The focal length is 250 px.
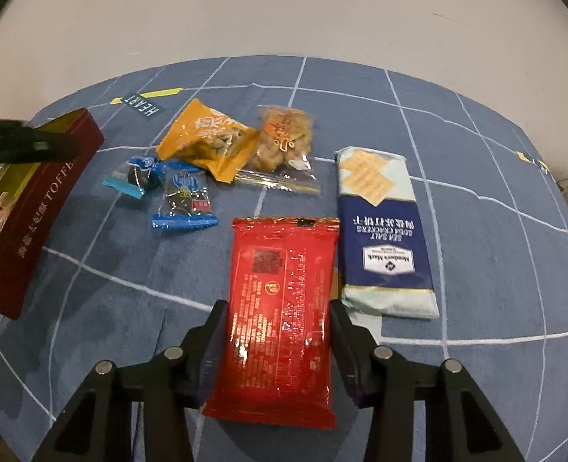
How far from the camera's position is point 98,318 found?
0.116 meters

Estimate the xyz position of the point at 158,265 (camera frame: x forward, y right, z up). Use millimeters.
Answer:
(137, -78, -21)

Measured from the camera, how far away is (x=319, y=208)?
16.0 cm

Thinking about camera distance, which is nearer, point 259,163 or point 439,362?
point 439,362

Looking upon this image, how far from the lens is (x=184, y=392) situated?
60 millimetres

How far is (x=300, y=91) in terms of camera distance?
0.248 m

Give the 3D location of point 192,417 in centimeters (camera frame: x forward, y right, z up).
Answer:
(9.2, -4.6, -9.5)

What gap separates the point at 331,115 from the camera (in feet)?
0.722

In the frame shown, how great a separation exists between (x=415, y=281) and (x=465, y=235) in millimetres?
77

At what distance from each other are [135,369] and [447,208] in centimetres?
21.3

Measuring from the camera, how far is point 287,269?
12.1 cm

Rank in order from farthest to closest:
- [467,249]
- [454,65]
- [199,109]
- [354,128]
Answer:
[454,65] → [354,128] → [199,109] → [467,249]

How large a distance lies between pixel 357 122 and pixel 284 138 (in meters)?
0.093

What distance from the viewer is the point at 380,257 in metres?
0.123

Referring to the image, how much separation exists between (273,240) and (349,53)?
0.340 m

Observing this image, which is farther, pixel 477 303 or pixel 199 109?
pixel 199 109

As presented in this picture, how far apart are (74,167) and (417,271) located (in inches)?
12.17

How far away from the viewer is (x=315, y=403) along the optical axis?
89mm

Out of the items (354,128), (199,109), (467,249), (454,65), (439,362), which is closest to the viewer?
(439,362)

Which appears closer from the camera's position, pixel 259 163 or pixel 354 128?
pixel 259 163

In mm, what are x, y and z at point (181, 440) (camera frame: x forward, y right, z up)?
(40, -25, -51)

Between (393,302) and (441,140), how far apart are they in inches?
7.71

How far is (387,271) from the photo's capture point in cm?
11.9
